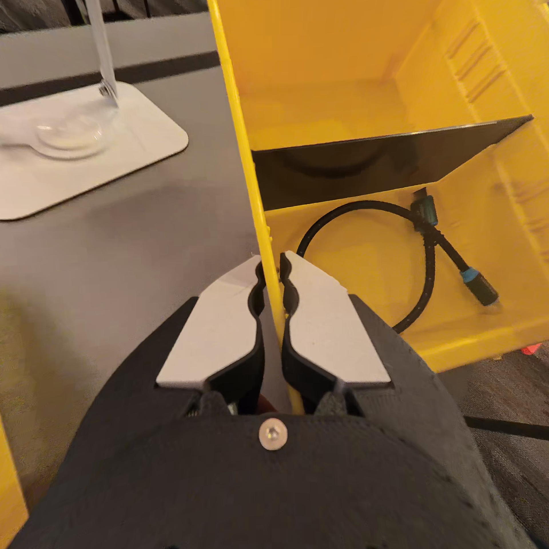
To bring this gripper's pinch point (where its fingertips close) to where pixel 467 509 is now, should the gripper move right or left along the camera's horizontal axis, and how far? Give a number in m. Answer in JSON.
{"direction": "right", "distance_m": 0.033}

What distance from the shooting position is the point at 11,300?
19.1 centimetres

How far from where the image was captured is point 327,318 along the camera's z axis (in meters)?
0.083

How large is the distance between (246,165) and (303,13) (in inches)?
6.80

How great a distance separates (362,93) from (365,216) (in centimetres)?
13.4

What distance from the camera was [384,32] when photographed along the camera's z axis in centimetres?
20.2

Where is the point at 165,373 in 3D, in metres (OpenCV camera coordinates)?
(-0.031, 0.028, 0.065)

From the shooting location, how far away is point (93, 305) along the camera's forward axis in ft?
0.657

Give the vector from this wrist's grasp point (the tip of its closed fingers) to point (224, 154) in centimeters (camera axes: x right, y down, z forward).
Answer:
(-6.7, -15.1, 16.8)

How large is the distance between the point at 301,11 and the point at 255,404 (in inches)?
12.20

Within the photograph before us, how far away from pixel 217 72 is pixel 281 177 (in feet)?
1.261

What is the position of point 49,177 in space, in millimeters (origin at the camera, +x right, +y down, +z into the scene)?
(-240, -103, 245)

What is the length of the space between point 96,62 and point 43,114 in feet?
0.487

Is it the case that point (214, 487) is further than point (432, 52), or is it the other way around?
point (432, 52)

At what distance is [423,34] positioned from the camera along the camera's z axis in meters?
0.206

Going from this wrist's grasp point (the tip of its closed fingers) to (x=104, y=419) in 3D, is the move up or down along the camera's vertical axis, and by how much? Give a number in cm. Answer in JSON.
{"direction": "down", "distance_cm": 4.5}

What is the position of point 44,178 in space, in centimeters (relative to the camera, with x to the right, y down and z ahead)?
(-24.3, -10.2, 24.4)

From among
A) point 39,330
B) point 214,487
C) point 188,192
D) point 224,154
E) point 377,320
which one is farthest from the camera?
point 224,154

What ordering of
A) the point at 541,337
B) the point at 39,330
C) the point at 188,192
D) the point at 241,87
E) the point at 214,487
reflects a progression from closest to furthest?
the point at 214,487, the point at 541,337, the point at 39,330, the point at 241,87, the point at 188,192

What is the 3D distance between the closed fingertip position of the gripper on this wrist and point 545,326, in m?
0.200

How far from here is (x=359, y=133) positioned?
0.744 ft

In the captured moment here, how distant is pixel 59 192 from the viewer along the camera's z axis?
0.239 meters

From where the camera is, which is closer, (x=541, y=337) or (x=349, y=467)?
(x=349, y=467)

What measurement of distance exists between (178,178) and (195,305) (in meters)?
0.244

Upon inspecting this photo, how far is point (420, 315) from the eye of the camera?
0.188 meters

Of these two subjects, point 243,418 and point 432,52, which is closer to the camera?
point 243,418

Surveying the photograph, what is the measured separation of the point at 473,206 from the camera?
0.198 m
